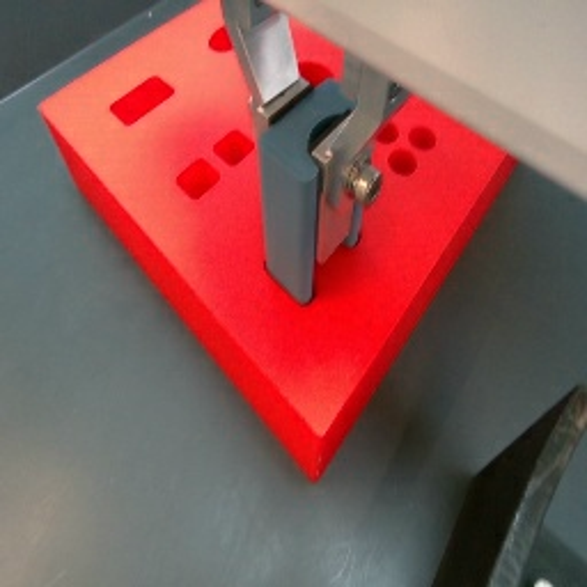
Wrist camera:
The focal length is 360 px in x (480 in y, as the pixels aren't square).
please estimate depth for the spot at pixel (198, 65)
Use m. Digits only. 0.230
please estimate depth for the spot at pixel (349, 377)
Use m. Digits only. 0.134
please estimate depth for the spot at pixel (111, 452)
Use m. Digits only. 0.172
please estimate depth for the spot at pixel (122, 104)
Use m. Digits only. 0.219
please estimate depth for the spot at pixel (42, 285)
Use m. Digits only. 0.219
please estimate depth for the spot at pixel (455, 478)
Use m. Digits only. 0.163
